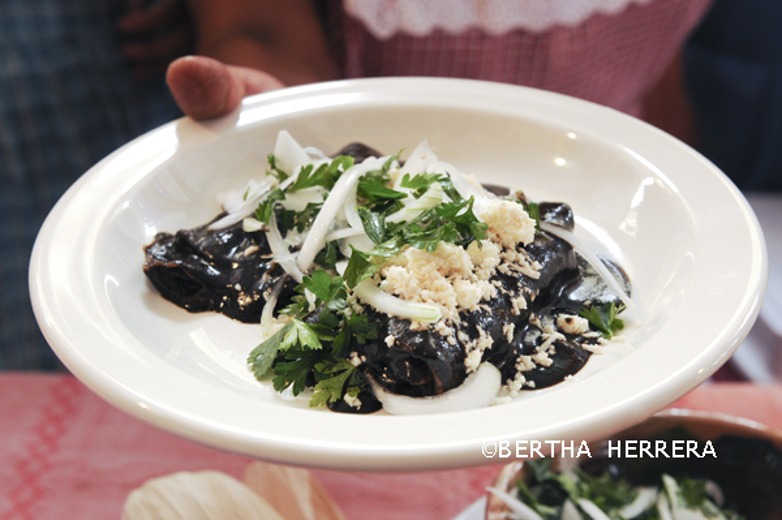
the green herb garnish at (604, 318) depth value = 30.8 centimetres
the white onion slice at (447, 400) z distance from camera = 27.6 centimetres
the crumbled white cheese at (437, 279) to the food on plate at (394, 280) straight line = 1.5 centimetres
the food on plate at (394, 280) distance to camera = 28.7 centimetres
